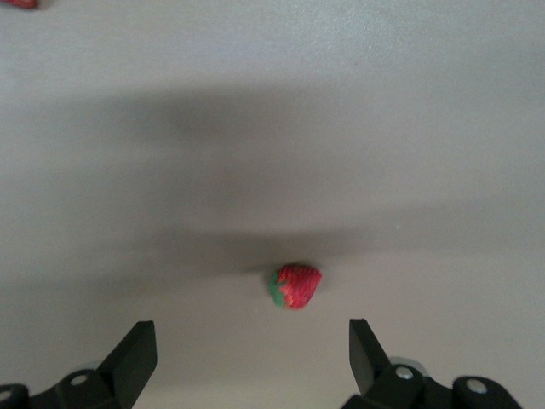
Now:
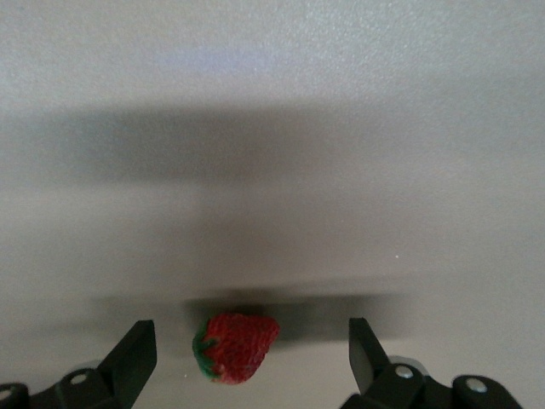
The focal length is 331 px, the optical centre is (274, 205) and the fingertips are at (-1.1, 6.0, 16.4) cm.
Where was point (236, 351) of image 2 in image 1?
[296, 290]
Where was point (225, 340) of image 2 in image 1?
[290, 284]
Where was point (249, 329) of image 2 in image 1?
[304, 276]
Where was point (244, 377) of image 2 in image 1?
[305, 307]
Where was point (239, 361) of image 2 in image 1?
[298, 295]
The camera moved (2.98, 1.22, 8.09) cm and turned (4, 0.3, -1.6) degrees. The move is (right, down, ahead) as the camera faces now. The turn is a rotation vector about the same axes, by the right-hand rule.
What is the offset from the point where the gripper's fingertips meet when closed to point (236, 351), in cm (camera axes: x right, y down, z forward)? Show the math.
In image 1: (296, 290)
Lens distortion: small
Corrected for the turn = (296, 290) rotated by (-4, -0.3, 1.6) degrees = (292, 316)
Disparity in x = 292 - 236 = 56 px
Pixels from centre = 292 - 274 = 18 px
Depth = (focal length * move right - pixels from centre * move ahead) / disparity = (331 * 2.98 - 18 * 8.09) / 56 = (986.38 - 145.62) / 56 = 840.76 / 56 = 15.0 cm
Right of the camera = (x - centre x) * depth / focal length = (236 - 274) * 15.0 / 331 = -1.7 cm
Down from the camera = (y - centre y) * depth / focal length = (351 - 205) * 15.0 / 331 = 6.6 cm
Offset = (right, down, depth) - fingertips = (-1.7, 6.6, 15.0) - (-1.1, 6.0, 16.4) = (-0.6, 0.6, -1.4) cm
Between the fingers? yes
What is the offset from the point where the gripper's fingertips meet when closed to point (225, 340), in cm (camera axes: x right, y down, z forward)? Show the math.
In image 1: (290, 284)
Lens distortion: small
Corrected for the turn = (290, 284) rotated by (-4, -0.3, 1.6) degrees = (286, 309)
Disparity in x = 286 - 225 = 61 px
Pixels from centre = 286 - 274 = 12 px
Depth = (focal length * move right - pixels from centre * move ahead) / disparity = (331 * 2.98 - 12 * 8.09) / 61 = (986.38 - 97.08) / 61 = 889.3 / 61 = 14.6 cm
Right of the camera = (x - centre x) * depth / focal length = (225 - 274) * 14.6 / 331 = -2.2 cm
Down from the camera = (y - centre y) * depth / focal length = (340 - 205) * 14.6 / 331 = 6.0 cm
Offset = (right, down, depth) - fingertips = (-2.2, 6.0, 14.6) - (-1.1, 6.0, 16.4) = (-1.1, 0.0, -1.8) cm
Between the fingers? yes
